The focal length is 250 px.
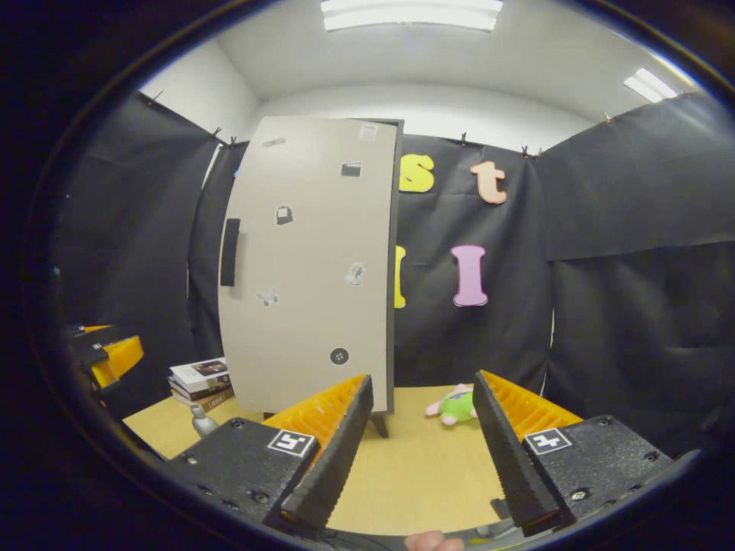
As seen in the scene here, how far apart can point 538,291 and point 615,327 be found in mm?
471

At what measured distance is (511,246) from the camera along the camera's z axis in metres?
1.063

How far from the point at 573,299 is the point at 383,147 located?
43.80 inches

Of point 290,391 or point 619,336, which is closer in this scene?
point 290,391

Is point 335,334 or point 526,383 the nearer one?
point 335,334

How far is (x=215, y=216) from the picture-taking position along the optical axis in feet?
3.619

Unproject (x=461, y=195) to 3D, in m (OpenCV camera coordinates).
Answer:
(0.452, -0.461, 1.102)

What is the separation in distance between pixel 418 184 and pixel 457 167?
25.3cm

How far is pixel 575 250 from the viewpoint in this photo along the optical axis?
84.6 cm

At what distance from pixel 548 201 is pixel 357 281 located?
115.6 cm

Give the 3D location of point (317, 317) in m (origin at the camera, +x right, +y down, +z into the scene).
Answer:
(-0.114, 0.105, 0.534)

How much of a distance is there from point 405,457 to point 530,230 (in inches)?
49.09

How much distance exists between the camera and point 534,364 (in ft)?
3.333

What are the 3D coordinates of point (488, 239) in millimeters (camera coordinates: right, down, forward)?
(571, -200, 1063)

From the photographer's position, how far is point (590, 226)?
74.0 centimetres

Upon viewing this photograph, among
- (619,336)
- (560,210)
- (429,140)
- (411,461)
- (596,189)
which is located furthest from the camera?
(429,140)

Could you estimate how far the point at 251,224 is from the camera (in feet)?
1.704

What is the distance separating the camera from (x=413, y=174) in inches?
44.74

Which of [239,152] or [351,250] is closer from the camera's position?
[351,250]

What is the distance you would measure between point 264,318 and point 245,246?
188 millimetres

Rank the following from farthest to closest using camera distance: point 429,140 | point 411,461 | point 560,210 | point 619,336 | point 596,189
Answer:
1. point 429,140
2. point 560,210
3. point 596,189
4. point 619,336
5. point 411,461

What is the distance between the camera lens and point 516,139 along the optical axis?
3.572 ft

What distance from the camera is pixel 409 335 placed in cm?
109.5
